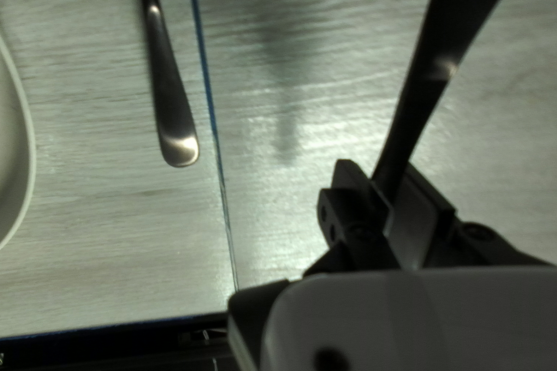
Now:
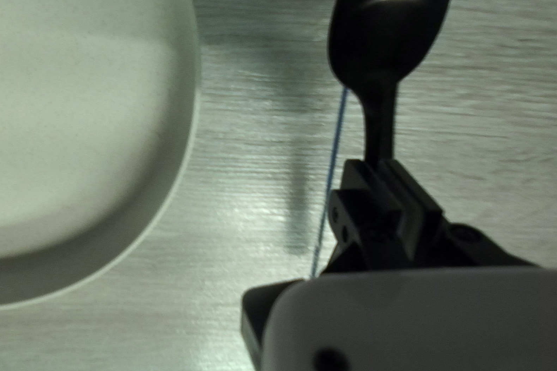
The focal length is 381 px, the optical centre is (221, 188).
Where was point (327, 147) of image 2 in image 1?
[200, 91]
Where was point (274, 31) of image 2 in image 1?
out of view
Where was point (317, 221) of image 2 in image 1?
moved
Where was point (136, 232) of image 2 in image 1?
[20, 207]
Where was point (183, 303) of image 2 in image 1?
[109, 256]
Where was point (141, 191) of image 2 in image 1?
[17, 165]
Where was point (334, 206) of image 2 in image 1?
on the gripper
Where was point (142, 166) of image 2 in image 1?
[10, 141]
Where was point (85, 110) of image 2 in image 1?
out of view
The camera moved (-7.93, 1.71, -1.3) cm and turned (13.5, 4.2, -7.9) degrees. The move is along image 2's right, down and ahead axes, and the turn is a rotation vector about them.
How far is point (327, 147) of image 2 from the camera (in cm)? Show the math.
Match in image 1: (200, 91)
Lens distortion: small
With the camera's turn undone = (200, 91) rotated by (-13.5, -4.2, 7.9) degrees = (180, 178)
Shift in x = 180 - 327 = -147 px
Pixels from centre = 180 - 221 = -41 px
Depth = (focal length * move right - pixels from centre * move ahead) / shift = (381 * (-7.93) - (-41) * (-1.3)) / (-147) = (-3021.33 - 53.3) / (-147) = -3074.63 / (-147) = 20.9 cm
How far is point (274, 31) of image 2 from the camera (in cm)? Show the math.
Match in image 1: out of view, so can't triangulate
Estimated depth ≈ 18.2 cm
